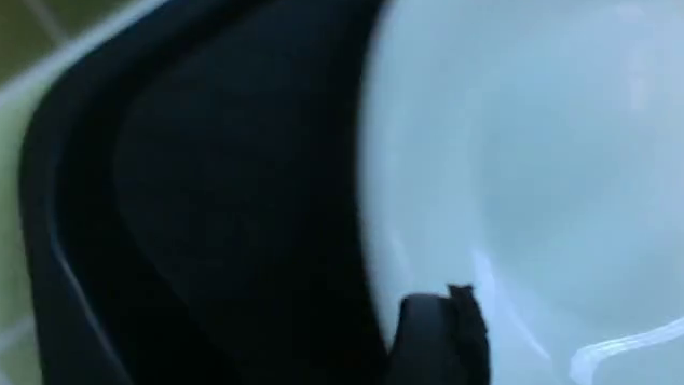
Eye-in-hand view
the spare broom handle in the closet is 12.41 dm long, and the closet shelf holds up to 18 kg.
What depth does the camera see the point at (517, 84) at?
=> 17.9 centimetres.
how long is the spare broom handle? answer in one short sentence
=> the spare broom handle is 12.41 dm long.
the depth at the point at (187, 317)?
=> 18.3 centimetres.
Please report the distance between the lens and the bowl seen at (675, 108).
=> 18.6 centimetres.
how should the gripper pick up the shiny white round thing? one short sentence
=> grip it gently by the rim and keep it level, since it looks smooth and might slip or chip.
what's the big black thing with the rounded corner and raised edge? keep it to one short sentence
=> it looks like a black tray or shallow bin.
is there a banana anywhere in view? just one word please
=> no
